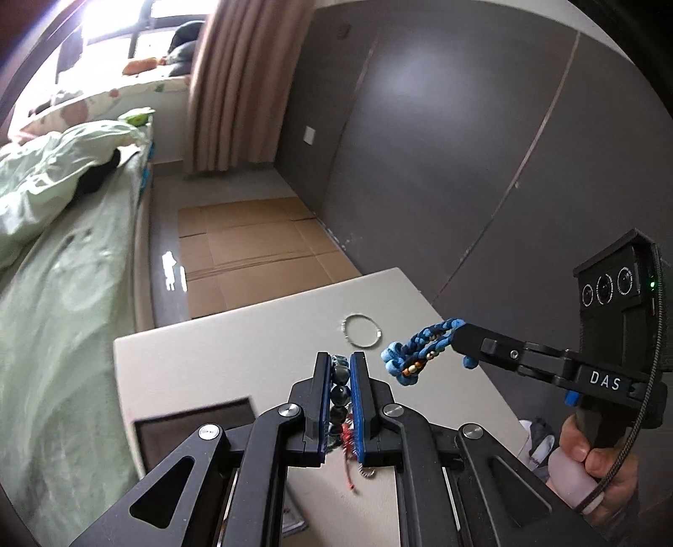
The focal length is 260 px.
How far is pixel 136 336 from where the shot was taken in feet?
0.75

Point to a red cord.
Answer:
[348,438]

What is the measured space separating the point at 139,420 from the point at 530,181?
78.9 centimetres

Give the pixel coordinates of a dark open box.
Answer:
(193, 421)

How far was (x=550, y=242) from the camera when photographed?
459 mm

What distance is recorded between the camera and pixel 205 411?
167 mm

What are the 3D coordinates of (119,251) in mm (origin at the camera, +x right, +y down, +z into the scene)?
(-385, -72, 329)

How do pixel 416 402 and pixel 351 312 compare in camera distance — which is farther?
pixel 351 312

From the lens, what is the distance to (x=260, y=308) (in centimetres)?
31.4

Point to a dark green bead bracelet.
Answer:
(338, 394)

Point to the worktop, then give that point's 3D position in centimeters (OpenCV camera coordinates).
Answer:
[235, 354], at (-11.3, 6.7, 26.3)

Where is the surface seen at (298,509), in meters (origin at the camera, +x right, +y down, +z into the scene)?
(-0.029, 0.156, 0.136)

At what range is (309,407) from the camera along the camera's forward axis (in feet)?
0.27

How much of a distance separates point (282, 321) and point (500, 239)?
0.59m

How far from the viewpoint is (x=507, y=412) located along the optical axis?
11.52 inches

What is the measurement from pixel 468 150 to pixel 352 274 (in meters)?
0.67

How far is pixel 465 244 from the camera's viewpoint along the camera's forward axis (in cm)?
67.1

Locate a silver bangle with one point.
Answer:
[361,330]

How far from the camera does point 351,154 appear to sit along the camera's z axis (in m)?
0.97

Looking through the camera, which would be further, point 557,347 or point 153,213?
point 153,213

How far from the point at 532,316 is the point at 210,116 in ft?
5.45

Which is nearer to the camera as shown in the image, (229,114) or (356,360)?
(356,360)
